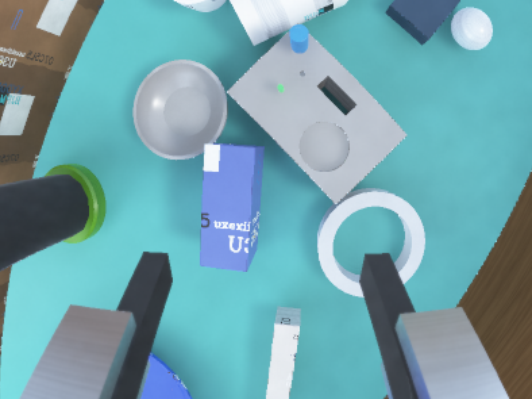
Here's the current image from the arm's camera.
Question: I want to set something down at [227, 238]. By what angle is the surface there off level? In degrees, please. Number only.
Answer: 0

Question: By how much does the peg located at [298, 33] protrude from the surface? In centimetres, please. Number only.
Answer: 3

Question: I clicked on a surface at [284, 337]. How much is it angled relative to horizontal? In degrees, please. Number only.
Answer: 0

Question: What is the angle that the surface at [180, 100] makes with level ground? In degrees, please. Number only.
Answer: 0

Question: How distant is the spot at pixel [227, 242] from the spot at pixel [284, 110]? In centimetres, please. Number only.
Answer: 12

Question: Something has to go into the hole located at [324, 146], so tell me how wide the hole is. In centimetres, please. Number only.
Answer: 4

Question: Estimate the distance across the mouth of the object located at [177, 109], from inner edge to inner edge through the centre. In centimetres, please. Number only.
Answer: 9

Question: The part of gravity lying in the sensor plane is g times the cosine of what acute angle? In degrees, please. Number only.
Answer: 79

